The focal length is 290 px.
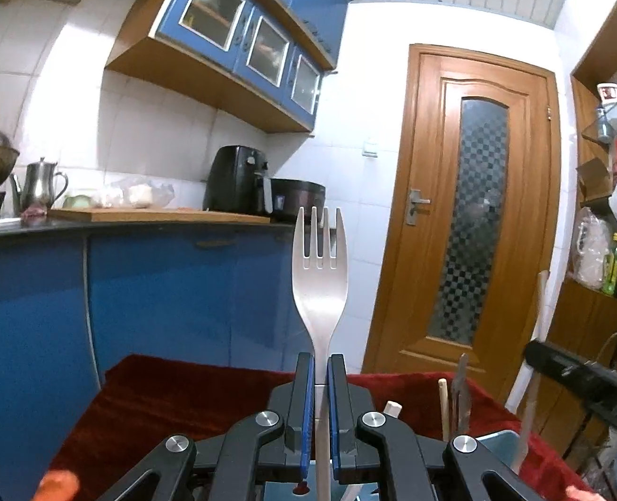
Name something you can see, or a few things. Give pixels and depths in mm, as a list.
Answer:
- red cloth (164, 401): 281 mm
- fork (319, 274): 128 mm

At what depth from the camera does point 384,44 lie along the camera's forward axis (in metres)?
1.349

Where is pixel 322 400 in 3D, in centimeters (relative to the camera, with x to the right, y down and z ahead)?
(0.5, 5.7, 10.1)

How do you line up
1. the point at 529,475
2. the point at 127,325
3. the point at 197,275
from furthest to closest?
the point at 197,275
the point at 127,325
the point at 529,475

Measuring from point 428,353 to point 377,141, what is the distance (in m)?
1.128

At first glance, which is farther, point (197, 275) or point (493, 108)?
point (493, 108)

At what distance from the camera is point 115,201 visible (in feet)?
2.068

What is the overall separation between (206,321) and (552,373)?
2.548 ft

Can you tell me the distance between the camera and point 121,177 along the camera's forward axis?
0.895 m

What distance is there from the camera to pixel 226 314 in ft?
2.725

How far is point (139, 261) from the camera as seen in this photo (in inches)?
20.95

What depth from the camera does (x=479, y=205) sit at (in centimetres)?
122.6

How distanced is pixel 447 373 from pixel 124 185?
905 millimetres

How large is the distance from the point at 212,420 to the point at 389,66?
172.7cm

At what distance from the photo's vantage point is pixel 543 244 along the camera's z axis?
1076 mm

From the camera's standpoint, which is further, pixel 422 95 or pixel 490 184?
pixel 422 95

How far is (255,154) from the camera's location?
1108 millimetres

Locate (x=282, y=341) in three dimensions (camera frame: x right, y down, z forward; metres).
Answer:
(-0.113, 0.389, 1.208)
